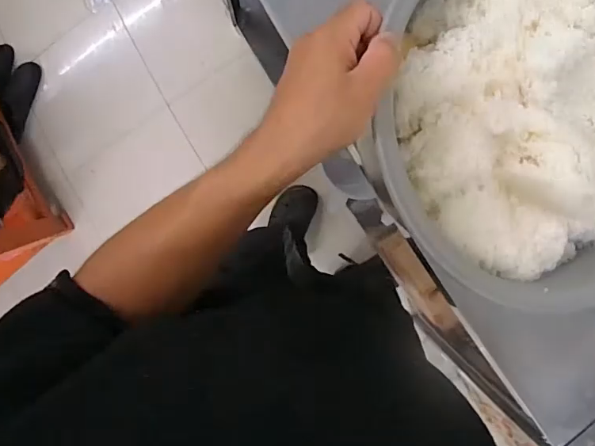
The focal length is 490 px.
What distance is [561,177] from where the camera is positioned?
1.034 ft

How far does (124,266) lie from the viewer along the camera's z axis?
331 millimetres

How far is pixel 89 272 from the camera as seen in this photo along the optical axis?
340 mm

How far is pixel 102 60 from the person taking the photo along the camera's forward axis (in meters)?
1.337

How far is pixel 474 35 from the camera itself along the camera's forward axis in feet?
1.197

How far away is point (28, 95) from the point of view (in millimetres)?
1349

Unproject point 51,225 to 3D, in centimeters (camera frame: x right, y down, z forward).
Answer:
(-74.0, 2.8, 131.5)

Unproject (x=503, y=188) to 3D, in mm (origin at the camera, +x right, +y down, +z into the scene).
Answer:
(172, -28, 381)

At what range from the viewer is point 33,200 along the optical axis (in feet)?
4.089

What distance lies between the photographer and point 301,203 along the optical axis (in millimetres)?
1263

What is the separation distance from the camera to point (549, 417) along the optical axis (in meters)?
0.618
